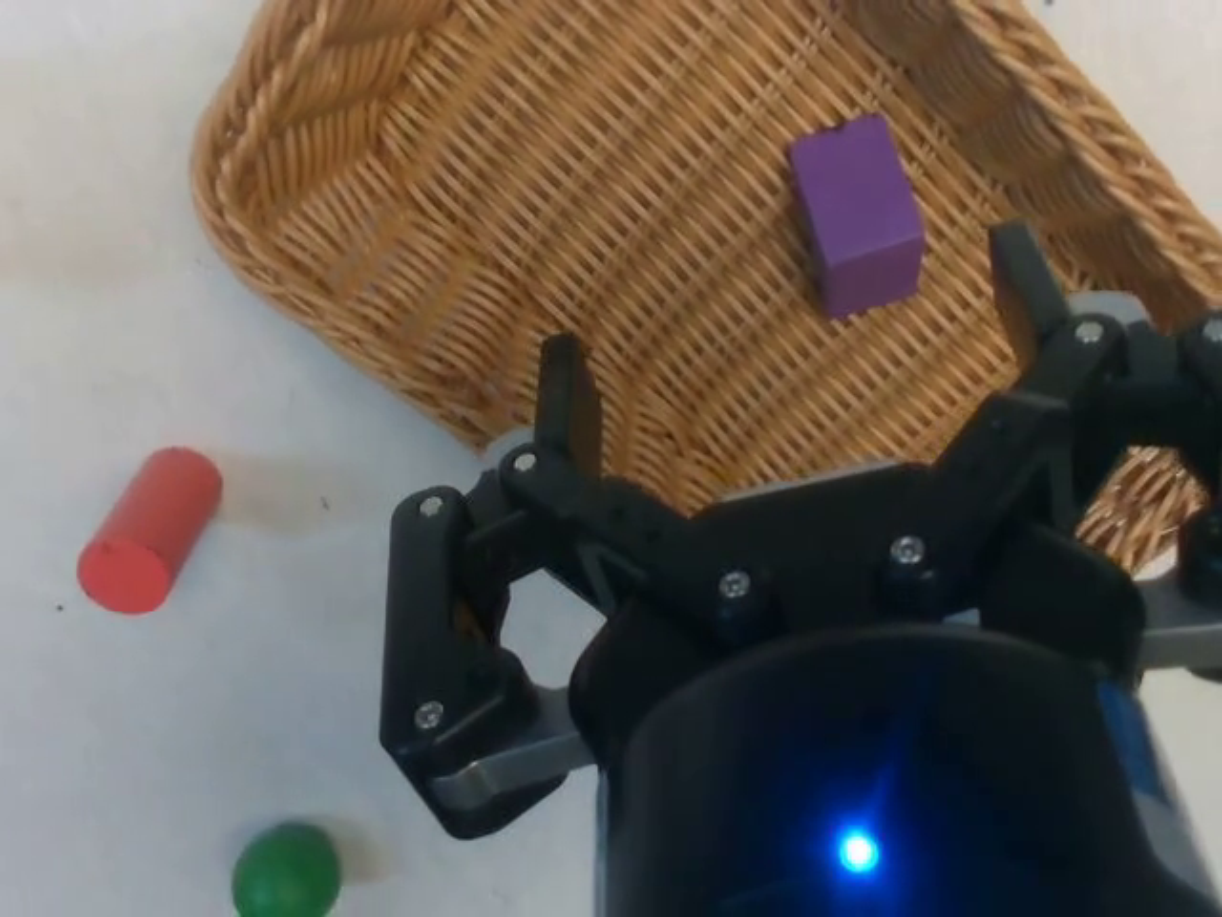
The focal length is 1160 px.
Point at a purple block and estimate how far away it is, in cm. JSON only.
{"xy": [860, 205], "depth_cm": 33.4}
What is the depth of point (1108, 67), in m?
0.350
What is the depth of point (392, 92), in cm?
33.9
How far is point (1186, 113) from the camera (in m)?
0.356
